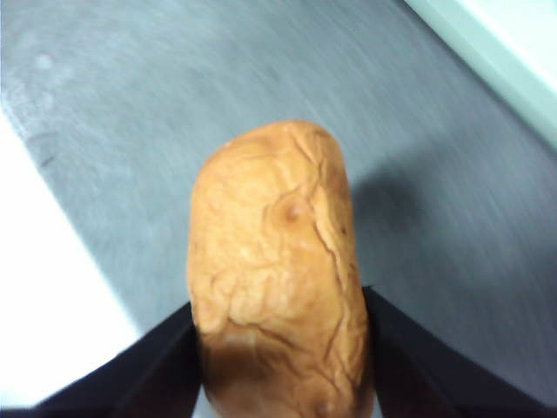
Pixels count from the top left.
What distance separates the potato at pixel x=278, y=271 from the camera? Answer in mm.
91

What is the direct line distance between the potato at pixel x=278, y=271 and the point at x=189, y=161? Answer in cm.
14.1

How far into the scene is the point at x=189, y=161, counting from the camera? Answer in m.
0.216

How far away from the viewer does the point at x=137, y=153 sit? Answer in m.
0.223

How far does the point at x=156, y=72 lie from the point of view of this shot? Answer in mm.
230

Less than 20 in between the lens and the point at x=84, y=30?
Yep

